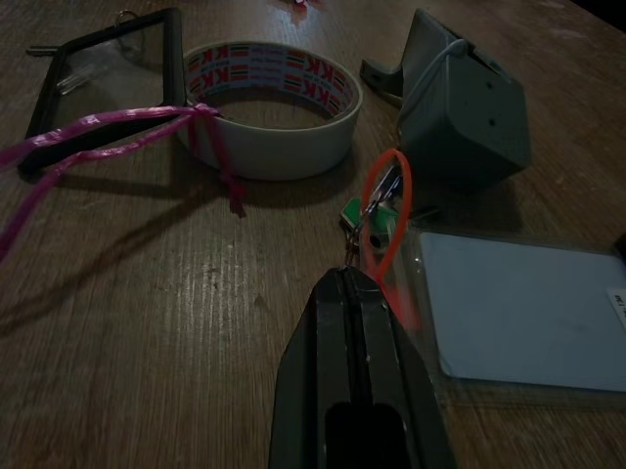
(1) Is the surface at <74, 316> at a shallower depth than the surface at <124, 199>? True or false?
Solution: True
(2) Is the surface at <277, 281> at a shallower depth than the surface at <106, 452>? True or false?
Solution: False
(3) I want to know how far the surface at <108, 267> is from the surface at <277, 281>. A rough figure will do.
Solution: Somewhere around 7 cm.
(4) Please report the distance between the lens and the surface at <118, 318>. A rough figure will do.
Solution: Estimated at 15 cm.
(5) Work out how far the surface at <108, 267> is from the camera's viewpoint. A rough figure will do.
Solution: 16 cm or so.
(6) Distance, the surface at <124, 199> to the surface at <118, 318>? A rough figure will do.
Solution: My estimate is 6 cm.
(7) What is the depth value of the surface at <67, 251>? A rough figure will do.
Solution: 16 cm from the camera.
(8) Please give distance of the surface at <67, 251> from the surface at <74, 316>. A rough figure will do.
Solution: They're about 3 cm apart.
